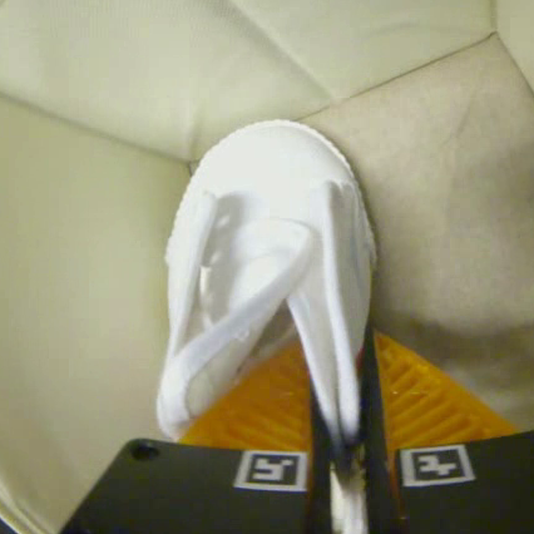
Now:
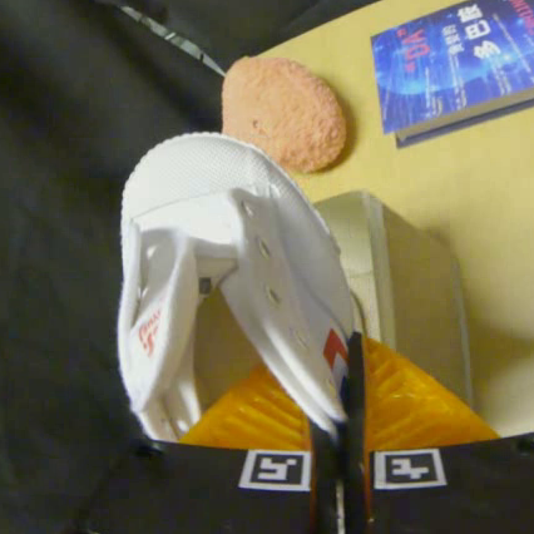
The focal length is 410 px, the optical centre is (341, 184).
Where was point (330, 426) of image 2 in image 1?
on the gripper
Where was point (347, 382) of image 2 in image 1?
on the gripper
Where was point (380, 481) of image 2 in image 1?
on the gripper
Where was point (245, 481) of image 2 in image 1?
on the gripper
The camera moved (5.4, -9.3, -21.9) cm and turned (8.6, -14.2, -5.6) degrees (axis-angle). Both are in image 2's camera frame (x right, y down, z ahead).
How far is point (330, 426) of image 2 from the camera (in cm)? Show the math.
In image 1: it moves with the camera, so can't triangulate
Estimated depth ≈ 9.0 cm
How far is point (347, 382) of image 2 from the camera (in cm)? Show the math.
In image 1: it moves with the camera, so can't triangulate
Estimated depth ≈ 11.4 cm
